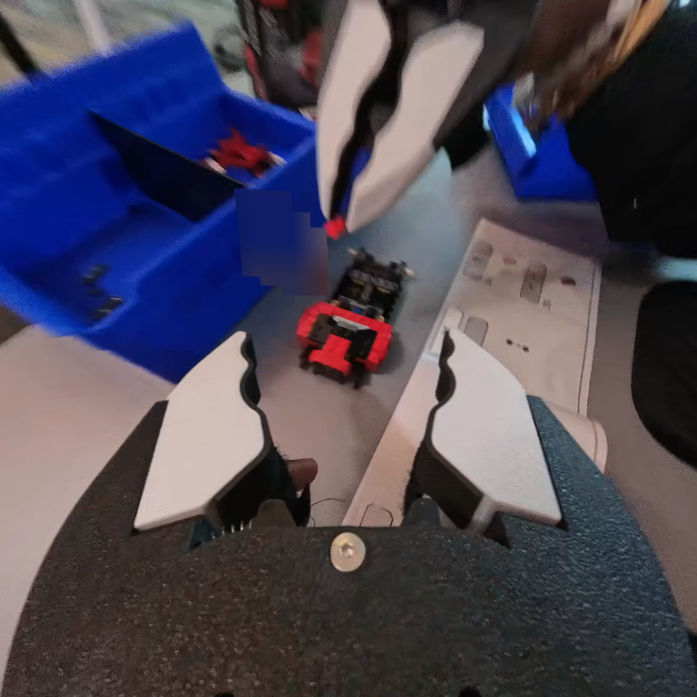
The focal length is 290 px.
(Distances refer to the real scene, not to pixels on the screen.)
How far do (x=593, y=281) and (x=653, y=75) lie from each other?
15.6 centimetres

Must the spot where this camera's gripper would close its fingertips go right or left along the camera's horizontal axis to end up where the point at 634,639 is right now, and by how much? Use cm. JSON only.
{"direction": "right", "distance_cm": 4.2}

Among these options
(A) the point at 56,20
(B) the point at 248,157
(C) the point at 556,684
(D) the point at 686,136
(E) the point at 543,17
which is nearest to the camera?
(C) the point at 556,684

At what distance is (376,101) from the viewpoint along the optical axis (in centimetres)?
14.7

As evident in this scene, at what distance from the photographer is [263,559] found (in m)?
0.049

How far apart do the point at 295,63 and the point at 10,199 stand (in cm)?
36.4

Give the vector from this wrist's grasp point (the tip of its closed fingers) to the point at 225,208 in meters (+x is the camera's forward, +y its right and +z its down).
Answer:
(0.017, -0.068, -0.069)

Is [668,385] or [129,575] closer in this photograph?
[129,575]

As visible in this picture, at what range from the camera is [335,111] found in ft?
0.471

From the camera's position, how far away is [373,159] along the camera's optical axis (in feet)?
0.464

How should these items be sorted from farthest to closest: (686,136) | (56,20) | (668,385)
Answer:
(56,20), (668,385), (686,136)

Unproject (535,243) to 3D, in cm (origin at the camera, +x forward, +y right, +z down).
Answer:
(30.6, 19.5, -11.0)

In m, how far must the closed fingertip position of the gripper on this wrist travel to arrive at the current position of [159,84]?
0.330

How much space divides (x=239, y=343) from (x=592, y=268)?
1.131ft

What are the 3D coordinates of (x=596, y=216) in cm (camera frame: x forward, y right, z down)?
(33.3, 28.2, -15.0)

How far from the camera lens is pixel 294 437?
0.664ft

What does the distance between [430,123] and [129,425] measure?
0.829ft

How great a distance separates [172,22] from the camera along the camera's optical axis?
2371 mm

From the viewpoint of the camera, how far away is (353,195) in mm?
149

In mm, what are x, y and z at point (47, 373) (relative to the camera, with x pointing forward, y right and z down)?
(218, -225, 19)

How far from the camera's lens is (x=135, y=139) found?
236mm

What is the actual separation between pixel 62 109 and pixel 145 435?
0.316 metres

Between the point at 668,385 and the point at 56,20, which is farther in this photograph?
the point at 56,20

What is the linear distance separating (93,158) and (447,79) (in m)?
0.306

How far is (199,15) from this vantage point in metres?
2.486

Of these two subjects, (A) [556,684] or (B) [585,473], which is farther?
(B) [585,473]

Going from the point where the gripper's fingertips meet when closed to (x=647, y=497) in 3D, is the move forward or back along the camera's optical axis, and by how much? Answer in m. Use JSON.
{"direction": "forward", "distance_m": 0.048}
